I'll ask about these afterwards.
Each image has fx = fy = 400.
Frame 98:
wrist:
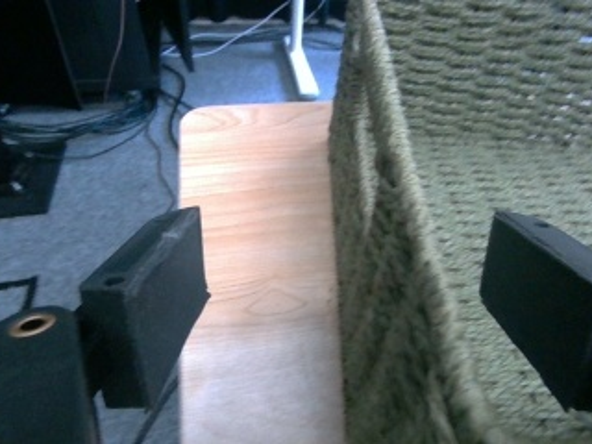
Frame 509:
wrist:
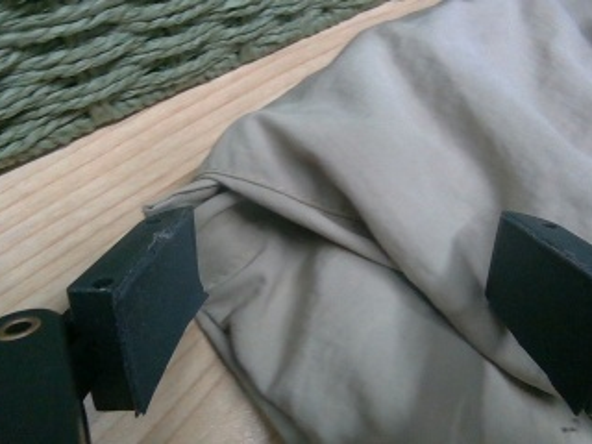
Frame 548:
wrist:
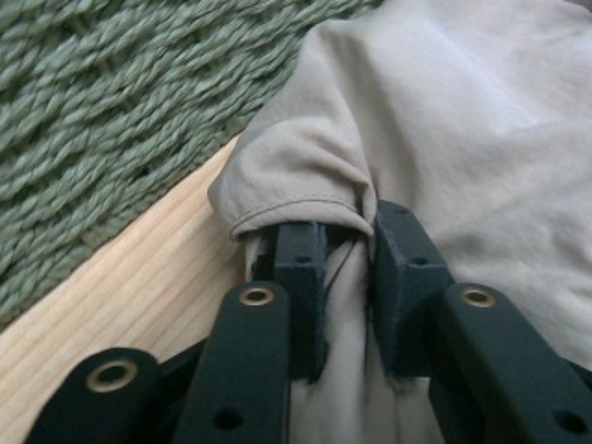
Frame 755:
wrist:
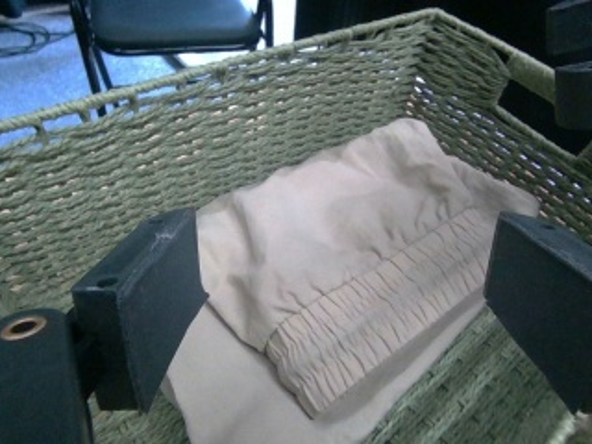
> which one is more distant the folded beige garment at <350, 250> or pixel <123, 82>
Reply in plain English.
The farther one is pixel <123, 82>.
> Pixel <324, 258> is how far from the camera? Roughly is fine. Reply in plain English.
Somewhere near 248 millimeters.
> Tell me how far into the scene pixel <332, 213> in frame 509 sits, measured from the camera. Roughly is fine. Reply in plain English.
It's 93 millimeters away.
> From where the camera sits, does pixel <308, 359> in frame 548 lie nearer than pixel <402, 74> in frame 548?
Yes
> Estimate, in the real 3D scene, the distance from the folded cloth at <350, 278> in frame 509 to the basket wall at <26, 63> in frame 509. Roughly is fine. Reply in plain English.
It's about 91 millimeters.
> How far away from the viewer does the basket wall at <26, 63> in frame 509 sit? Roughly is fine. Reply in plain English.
Roughly 95 millimeters.
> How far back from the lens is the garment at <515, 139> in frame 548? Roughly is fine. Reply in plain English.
It's roughly 116 millimeters from the lens.
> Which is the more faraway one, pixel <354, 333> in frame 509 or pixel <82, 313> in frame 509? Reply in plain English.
Pixel <354, 333> in frame 509 is further.
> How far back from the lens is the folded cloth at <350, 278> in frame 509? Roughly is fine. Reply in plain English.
That's 91 millimeters.
